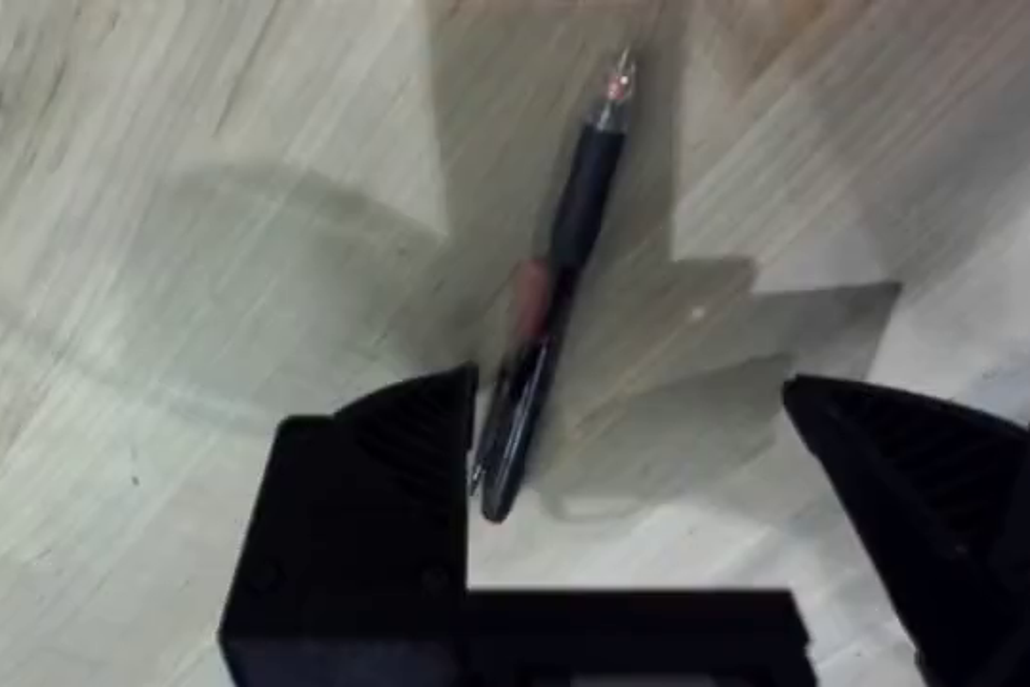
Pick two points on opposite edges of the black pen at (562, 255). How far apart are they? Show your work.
Physical size ≈ 13.9 cm
Endpoints: (483, 514), (627, 49)
Size in the image = sqrt((627 - 483)^2 + (514 - 49)^2) = 487 px
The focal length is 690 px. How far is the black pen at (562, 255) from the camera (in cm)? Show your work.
Depth = focal length * physical size / size in the image = 690 * 13.9 / 487 = 19.7 cm
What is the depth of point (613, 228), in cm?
18.3
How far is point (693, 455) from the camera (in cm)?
23.0
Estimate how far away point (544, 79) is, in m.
0.161
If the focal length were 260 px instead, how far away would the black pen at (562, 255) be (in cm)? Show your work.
Depth = focal length * physical size / size in the image = 260 * 13.9 / 487 = 7.4 cm
